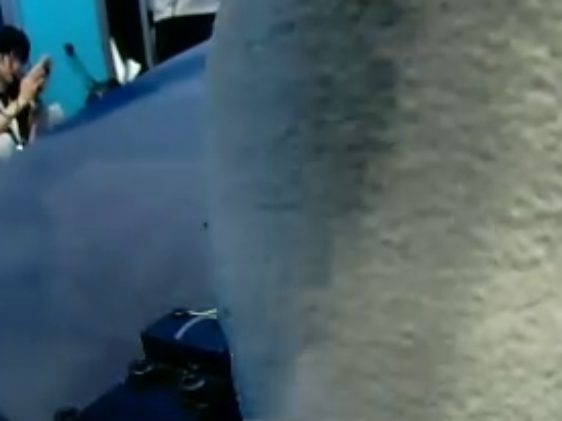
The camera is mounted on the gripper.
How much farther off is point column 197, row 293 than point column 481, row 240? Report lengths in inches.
By about 5.1in.

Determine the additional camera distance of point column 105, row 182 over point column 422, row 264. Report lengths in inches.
The gap is 9.0in.

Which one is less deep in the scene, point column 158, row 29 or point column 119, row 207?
Point column 119, row 207 is the nearer one.

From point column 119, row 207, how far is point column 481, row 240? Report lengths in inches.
9.2in

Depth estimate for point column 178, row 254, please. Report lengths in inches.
Roughly 7.7in from the viewpoint.

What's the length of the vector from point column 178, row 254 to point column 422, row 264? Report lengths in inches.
They're about 6.5in apart.

